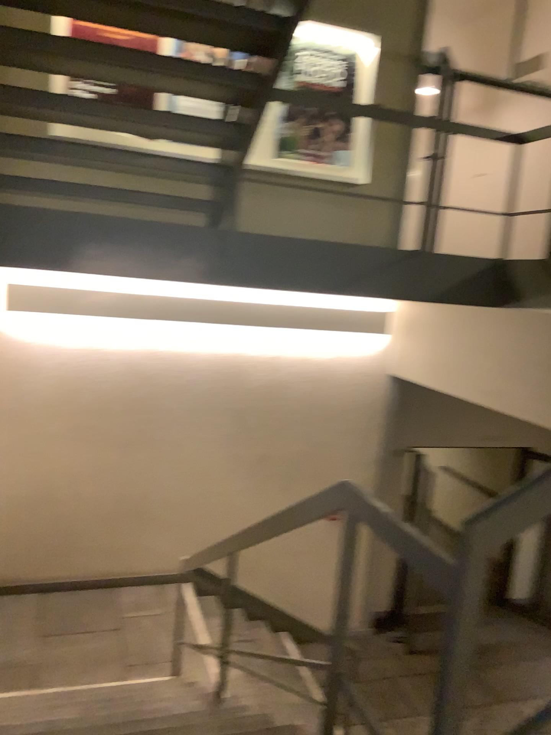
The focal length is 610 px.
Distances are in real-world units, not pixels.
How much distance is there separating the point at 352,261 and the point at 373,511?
266cm

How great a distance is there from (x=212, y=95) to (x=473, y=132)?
212 cm

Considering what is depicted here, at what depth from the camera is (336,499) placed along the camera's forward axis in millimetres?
2021

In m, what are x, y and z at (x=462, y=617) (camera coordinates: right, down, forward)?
(0.39, 0.53, 1.27)

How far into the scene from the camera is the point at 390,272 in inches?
168

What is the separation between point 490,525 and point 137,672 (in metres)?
4.13

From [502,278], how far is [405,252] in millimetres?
813

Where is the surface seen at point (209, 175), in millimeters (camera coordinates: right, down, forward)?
(-378, -1071, 3559)

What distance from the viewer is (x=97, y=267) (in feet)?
12.3

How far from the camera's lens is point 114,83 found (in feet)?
9.44

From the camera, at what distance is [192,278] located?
3.92 meters

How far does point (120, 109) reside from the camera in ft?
9.94

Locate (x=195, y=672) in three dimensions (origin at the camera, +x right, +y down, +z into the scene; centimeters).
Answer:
(-56, 222, 434)

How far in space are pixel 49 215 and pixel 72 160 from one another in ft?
1.14

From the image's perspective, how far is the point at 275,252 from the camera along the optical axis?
4.03 meters

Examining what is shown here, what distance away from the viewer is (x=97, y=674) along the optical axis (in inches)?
175

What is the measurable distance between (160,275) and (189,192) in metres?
0.55

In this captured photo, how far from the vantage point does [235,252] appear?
3.95 meters
